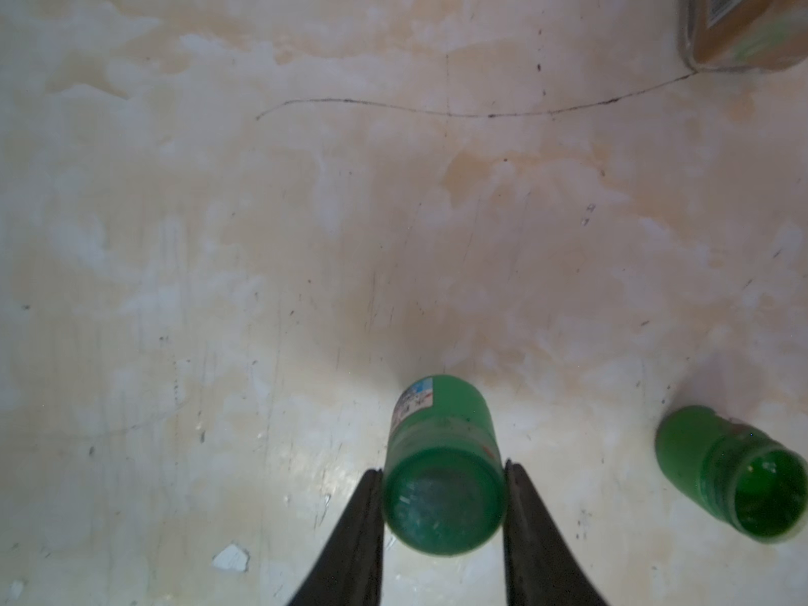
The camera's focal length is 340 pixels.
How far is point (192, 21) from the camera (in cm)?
12.1
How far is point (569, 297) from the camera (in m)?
0.134
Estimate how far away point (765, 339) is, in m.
0.140
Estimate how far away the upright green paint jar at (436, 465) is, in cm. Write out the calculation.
Actual size ≈ 3.1 cm
Opposite edges: (384, 465), (503, 465)
Size in the image = 503 − 384 = 119 px
Depth = focal length × actual size / size in the image = 340 × 3.1 / 119 = 8.9 cm
